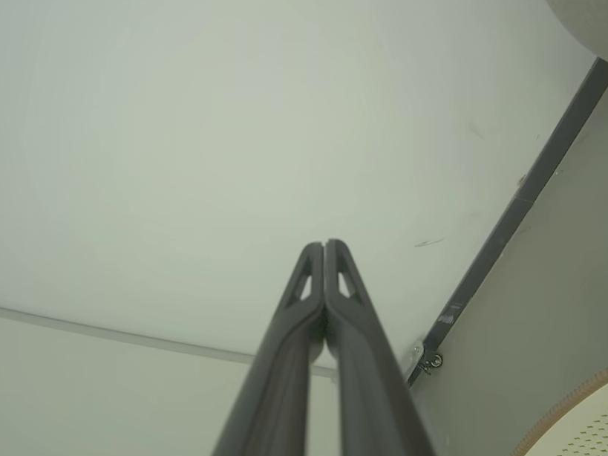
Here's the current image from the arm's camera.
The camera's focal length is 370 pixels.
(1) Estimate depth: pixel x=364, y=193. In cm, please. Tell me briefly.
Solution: The camera sees pixel x=364, y=193 at a depth of 78.8 cm.
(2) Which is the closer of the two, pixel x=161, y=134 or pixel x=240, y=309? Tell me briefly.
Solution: Looking at pixel x=161, y=134 and pixel x=240, y=309, what sits nearer the lens is pixel x=161, y=134.
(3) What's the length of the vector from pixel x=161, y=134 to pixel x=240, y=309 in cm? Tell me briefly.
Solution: The segment joining pixel x=161, y=134 and pixel x=240, y=309 has a length of 47.3 cm.
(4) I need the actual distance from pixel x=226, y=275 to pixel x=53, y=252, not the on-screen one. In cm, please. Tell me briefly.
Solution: The distance of pixel x=226, y=275 from pixel x=53, y=252 is about 41.2 cm.
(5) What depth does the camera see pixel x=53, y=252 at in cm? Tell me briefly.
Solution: The range from the camera to pixel x=53, y=252 is 87.8 cm.
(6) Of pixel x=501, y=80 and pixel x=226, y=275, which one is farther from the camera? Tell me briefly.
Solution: Of pixel x=226, y=275 and pixel x=501, y=80, the more remote from the camera is pixel x=226, y=275.
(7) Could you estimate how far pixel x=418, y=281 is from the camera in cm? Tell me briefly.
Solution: The distance from the camera to pixel x=418, y=281 is 90.5 cm.
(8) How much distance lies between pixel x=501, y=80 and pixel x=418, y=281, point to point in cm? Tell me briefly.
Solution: A string stretched from pixel x=501, y=80 to pixel x=418, y=281 would measure 45.8 cm.
